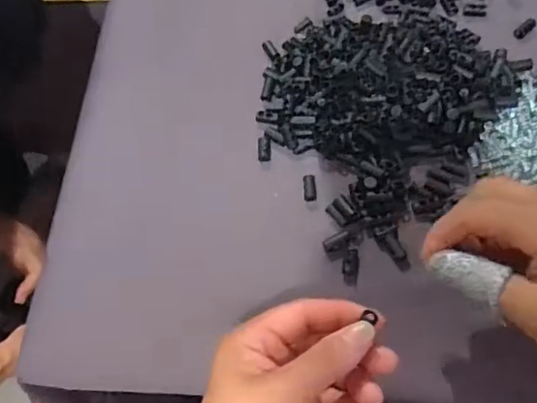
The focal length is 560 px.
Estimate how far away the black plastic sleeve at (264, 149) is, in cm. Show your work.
Endpoints: (264, 136), (264, 162)
True size ≈ 2.0 cm
Size in pixels = 162 - 136 = 26 px
Distance from the camera = focal length * true size / size in pixels = 560 * 2.0 / 26 = 43.1 cm
